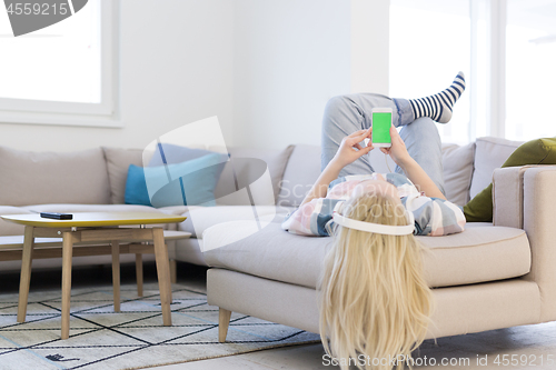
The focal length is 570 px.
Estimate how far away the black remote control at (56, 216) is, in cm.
216.6
